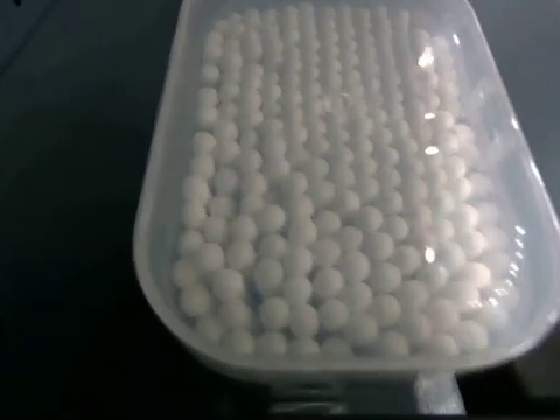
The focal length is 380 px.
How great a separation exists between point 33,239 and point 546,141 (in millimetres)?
218

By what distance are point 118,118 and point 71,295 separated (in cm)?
8.2

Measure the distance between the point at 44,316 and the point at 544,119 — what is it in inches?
8.76

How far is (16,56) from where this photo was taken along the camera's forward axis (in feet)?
0.63

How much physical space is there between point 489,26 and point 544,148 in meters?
0.08

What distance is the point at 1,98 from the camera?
7.06 inches

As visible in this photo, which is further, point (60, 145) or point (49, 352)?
point (60, 145)

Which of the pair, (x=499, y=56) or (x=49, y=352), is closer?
(x=49, y=352)

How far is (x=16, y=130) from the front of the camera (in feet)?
0.56

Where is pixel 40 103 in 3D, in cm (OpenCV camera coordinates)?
(-11.0, -4.9, 17.9)

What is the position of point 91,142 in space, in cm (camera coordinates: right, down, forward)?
(-8.2, -2.9, 17.0)

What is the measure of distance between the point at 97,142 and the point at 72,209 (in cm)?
3.3

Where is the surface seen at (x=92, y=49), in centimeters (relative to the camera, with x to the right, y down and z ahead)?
(-9.5, -8.2, 19.9)

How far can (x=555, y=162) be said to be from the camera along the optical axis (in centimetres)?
16.5

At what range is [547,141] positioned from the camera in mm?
170

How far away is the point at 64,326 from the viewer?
0.447ft

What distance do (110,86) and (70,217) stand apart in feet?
0.23

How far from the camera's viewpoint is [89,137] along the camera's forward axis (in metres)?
0.17

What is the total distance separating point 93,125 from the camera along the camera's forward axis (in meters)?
0.17

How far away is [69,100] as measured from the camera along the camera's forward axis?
7.10 inches
